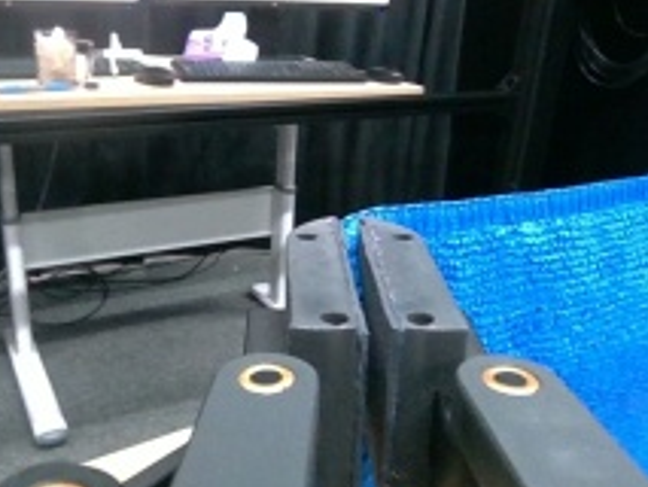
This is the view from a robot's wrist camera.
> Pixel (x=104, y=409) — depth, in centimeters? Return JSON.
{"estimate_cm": 149.1}
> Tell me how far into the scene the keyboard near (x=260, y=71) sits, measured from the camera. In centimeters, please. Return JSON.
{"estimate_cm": 140.2}
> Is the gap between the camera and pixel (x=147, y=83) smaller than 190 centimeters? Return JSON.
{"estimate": true}
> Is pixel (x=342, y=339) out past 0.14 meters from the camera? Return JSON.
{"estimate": false}
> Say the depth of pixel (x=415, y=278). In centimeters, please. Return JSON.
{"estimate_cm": 9.1}
